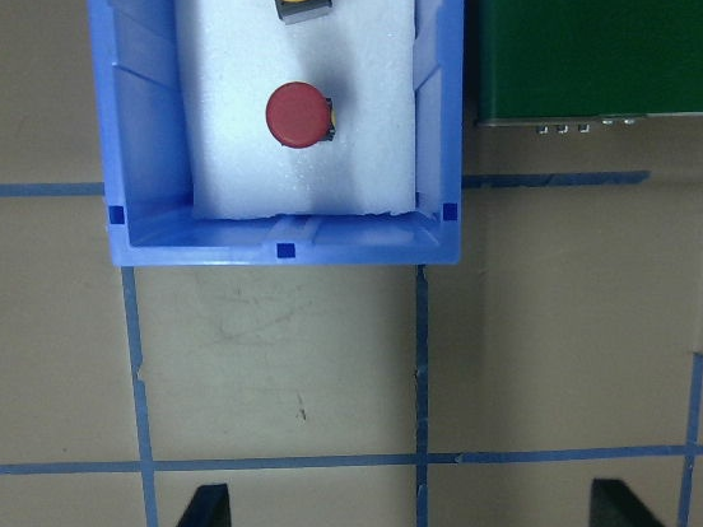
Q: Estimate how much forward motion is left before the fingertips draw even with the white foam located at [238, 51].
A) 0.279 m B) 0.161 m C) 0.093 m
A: A) 0.279 m
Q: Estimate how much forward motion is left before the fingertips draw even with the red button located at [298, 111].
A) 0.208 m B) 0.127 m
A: A) 0.208 m
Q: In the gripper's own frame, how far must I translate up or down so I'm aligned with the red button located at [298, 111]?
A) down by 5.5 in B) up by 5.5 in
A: B) up by 5.5 in
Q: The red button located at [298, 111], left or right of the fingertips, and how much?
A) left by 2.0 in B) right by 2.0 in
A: A) left by 2.0 in
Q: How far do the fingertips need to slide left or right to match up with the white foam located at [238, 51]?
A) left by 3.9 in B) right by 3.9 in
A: A) left by 3.9 in
